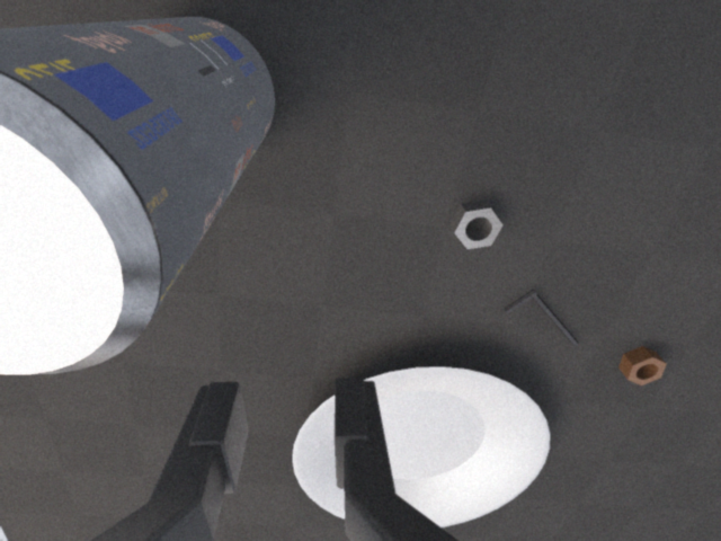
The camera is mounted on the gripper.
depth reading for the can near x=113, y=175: 5.8cm
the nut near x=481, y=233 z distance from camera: 20.6cm
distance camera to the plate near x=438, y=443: 28.8cm
